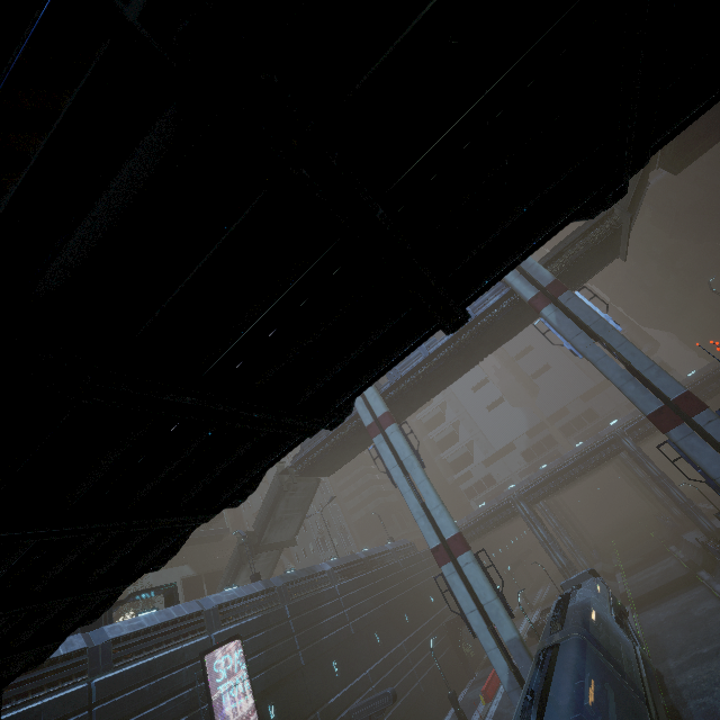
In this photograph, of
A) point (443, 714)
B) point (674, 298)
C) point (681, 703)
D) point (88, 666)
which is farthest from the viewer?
point (674, 298)

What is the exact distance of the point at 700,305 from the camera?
62.7m

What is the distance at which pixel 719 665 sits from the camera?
1916 centimetres

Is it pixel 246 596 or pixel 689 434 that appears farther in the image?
pixel 246 596

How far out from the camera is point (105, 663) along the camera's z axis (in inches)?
649

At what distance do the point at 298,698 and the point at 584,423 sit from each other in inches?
2963

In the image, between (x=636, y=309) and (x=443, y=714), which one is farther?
(x=636, y=309)

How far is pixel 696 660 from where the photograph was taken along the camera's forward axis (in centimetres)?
2058

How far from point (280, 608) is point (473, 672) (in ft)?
79.1

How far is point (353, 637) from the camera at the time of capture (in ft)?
92.4

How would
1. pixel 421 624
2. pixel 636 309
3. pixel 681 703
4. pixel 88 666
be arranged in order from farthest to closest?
pixel 636 309, pixel 421 624, pixel 681 703, pixel 88 666

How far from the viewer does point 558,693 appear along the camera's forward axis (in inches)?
513

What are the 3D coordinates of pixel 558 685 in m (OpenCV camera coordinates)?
(7.23, 11.87, 13.12)

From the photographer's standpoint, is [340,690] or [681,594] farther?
[681,594]

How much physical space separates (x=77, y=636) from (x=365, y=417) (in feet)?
62.4

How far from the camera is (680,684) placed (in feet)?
63.9

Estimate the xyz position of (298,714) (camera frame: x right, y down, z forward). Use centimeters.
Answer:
(-362, 2095, 2125)

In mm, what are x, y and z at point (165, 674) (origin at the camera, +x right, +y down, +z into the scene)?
(-9560, 15490, 17734)

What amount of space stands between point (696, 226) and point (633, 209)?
33.5 metres

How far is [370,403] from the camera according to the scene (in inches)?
1068

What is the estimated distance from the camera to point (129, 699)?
16.0 m

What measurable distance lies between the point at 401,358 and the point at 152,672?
75.4 ft

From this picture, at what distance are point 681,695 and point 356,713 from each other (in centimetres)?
1829
